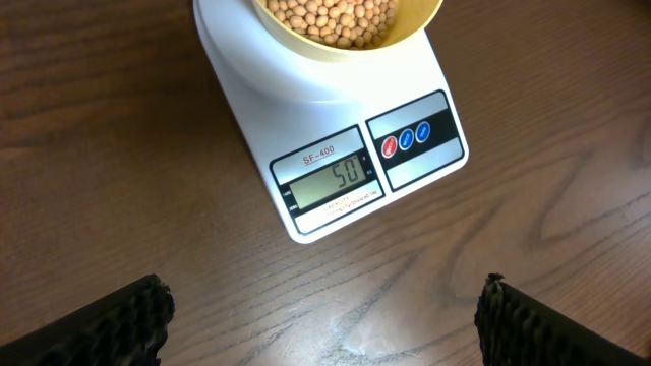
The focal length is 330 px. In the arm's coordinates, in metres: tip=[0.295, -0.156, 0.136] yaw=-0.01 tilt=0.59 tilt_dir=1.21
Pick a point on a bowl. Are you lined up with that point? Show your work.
Bowl: pixel (405, 28)
Going straight down, the gripper lands at: (281, 248)
Offset right in the picture ≈ 0.059 m
Offset up in the picture ≈ 0.129 m
Picture right, in the arm's axes = (cos(yaw), sin(yaw)) = (cos(-0.01), sin(-0.01)) = (1.000, -0.010)
Picture up, in the arm's axes = (-sin(yaw), cos(yaw)) = (0.010, 1.000)
Move = offset right · picture right + offset up · picture up = 0.059 · (1.000, -0.010) + 0.129 · (0.010, 1.000) = (0.060, 0.128) m
New position = tip + move = (0.295, -0.156) + (0.060, 0.128) = (0.355, -0.028) m
Distance to move = √(0.060² + 0.128²) = 0.141 m
Lined up (within 0.02 m)? 0.141 ≥ 0.02, so no
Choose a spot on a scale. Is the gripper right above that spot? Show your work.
Scale: pixel (351, 126)
Going straight down, the gripper lands at: (281, 248)
Offset right in the picture ≈ 0.043 m
Offset up in the picture ≈ 0.085 m
Picture right, in the arm's axes = (cos(yaw), sin(yaw)) = (cos(-0.01), sin(-0.01)) = (1.000, -0.010)
Picture up, in the arm's axes = (-sin(yaw), cos(yaw)) = (0.010, 1.000)
Move = offset right · picture right + offset up · picture up = 0.043 · (1.000, -0.010) + 0.085 · (0.010, 1.000) = (0.044, 0.085) m
New position = tip + move = (0.295, -0.156) + (0.044, 0.085) = (0.339, -0.071) m
Distance to move = √(0.044² + 0.085²) = 0.096 m
Lined up (within 0.02 m)? 0.096 ≥ 0.02, so no
